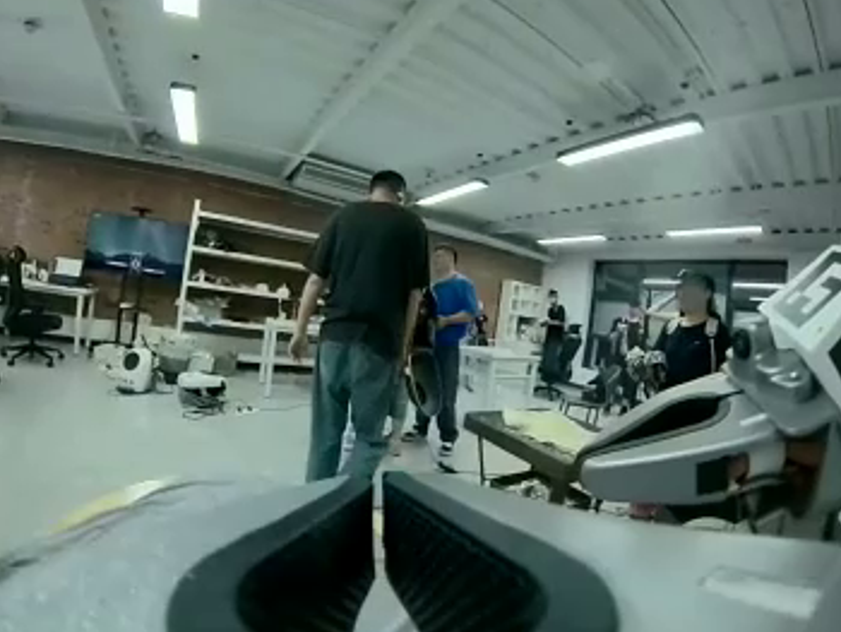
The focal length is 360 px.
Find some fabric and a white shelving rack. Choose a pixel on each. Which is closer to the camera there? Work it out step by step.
Fabric: pixel (368, 253), depth ≈ 147.7 cm
White shelving rack: pixel (289, 270), depth ≈ 488.3 cm
Depths: 147.7 < 488.3
Closer: fabric
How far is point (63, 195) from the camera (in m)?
3.719
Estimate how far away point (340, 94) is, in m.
2.866
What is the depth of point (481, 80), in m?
2.492
